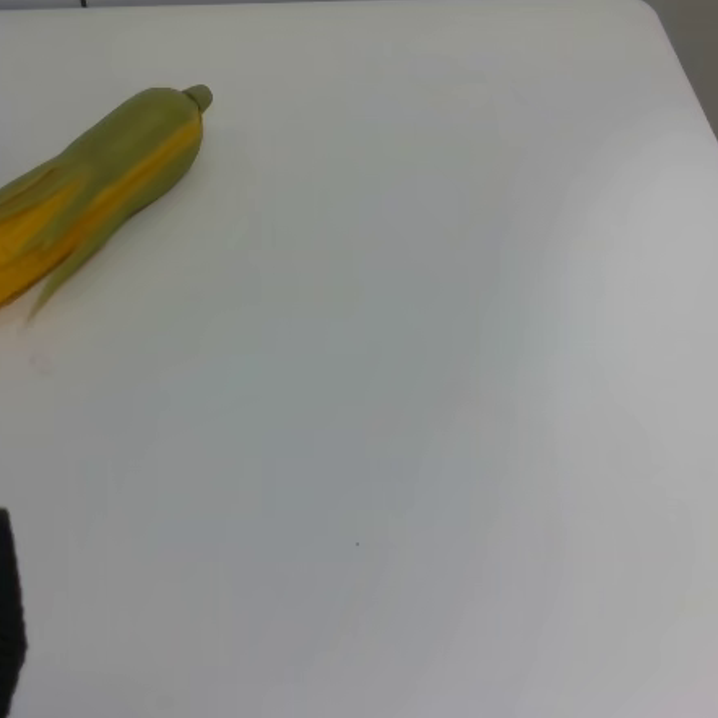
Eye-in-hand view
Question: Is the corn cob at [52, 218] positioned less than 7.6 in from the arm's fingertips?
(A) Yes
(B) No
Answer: B

